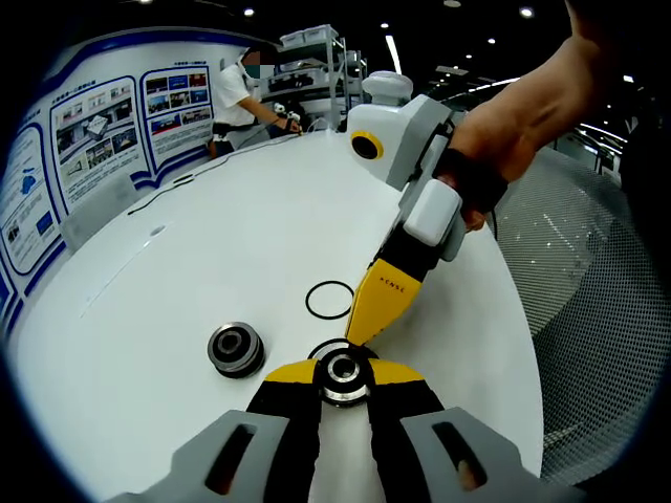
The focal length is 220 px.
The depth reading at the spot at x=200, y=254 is 26.5 centimeters.
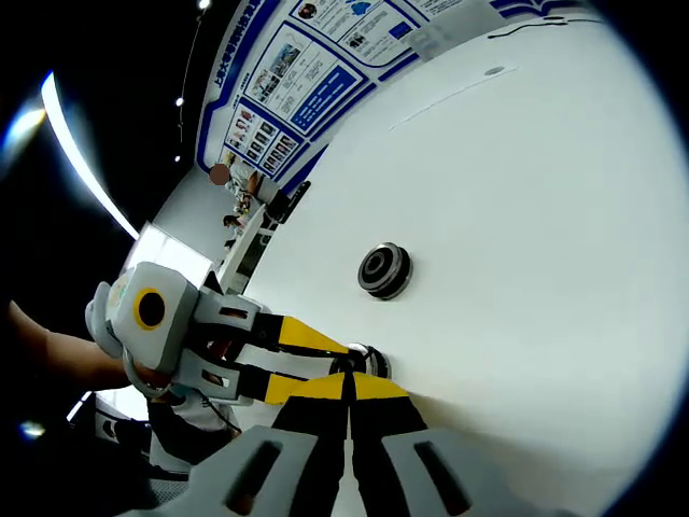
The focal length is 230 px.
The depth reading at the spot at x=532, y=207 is 10.7 centimeters.
